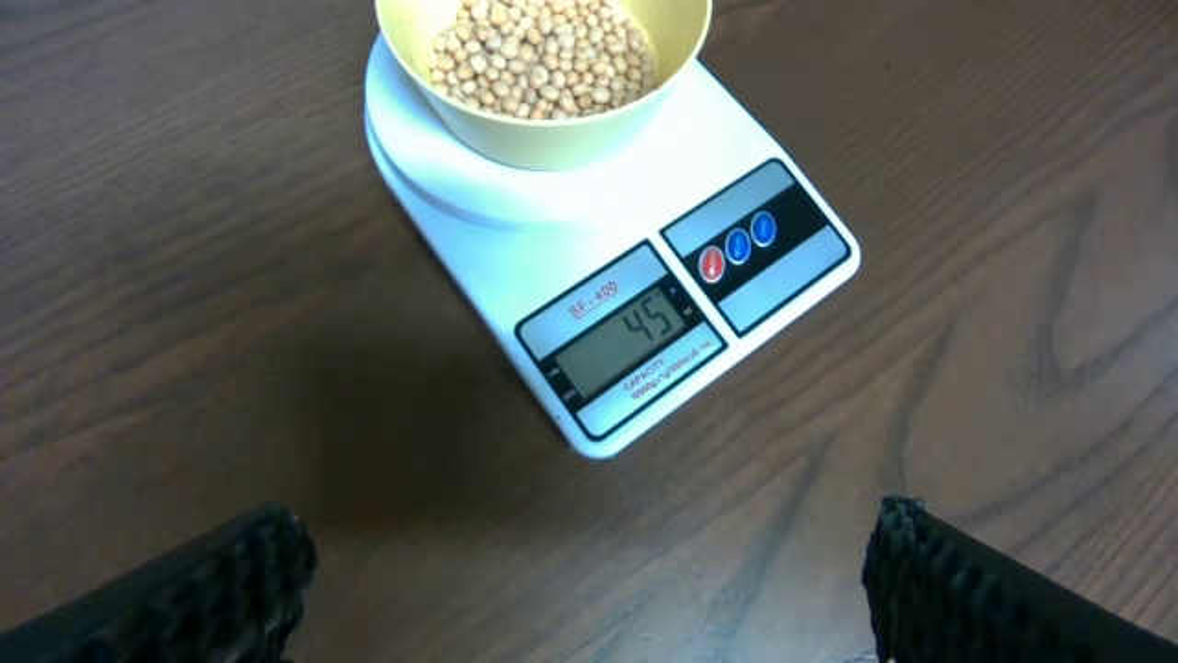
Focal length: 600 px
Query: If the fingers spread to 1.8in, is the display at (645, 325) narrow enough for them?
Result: yes
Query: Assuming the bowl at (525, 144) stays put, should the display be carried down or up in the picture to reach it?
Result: up
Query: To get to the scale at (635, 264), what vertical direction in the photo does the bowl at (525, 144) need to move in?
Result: down
